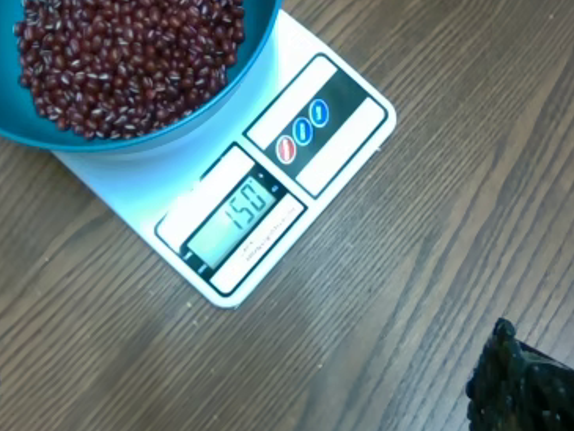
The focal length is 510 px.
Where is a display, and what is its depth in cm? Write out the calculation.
Position in the image: (235, 217)
Edges: (200, 256), (263, 187)
Size in pixels = sqrt((263 - 200)^2 + (256 - 187)^2) = 93 px
True size ≈ 5.2 cm
Depth = focal length * true size / size in pixels = 510 * 5.2 / 93 = 28.5 cm
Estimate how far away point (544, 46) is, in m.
0.32
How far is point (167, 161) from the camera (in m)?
0.28
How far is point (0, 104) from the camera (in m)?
0.25
